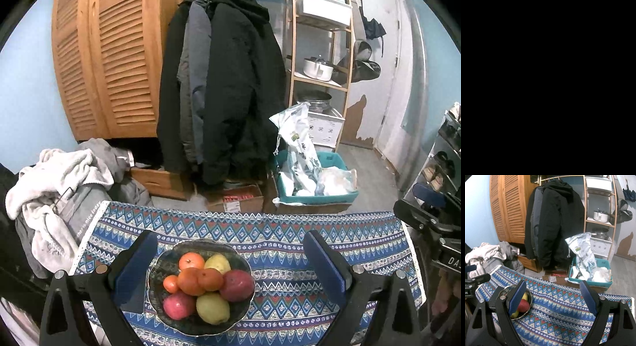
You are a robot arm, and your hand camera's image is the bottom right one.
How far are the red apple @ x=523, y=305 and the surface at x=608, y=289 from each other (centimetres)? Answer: 95.3 cm.
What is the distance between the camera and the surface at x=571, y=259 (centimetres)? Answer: 69.7 cm.
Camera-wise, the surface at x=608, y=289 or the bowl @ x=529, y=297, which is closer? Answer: The bowl @ x=529, y=297.
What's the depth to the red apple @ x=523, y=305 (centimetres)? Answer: 32.6 cm.
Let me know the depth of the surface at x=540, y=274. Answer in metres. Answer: 1.093 m.
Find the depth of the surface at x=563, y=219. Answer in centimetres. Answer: 54.0 cm.
